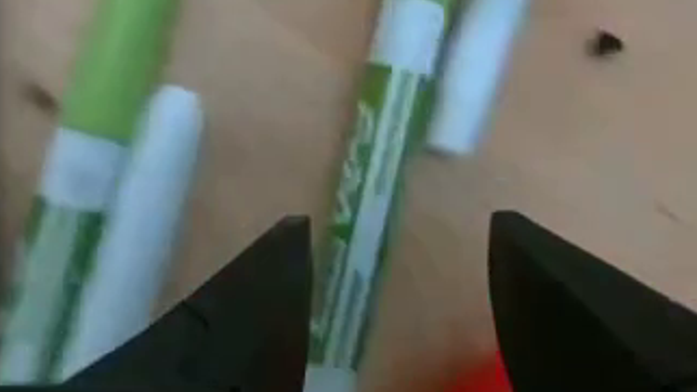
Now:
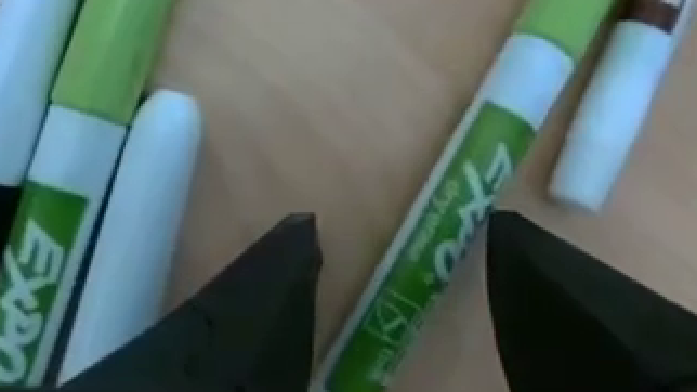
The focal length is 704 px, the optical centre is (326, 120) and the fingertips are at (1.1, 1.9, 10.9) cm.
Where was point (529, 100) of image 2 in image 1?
[413, 56]
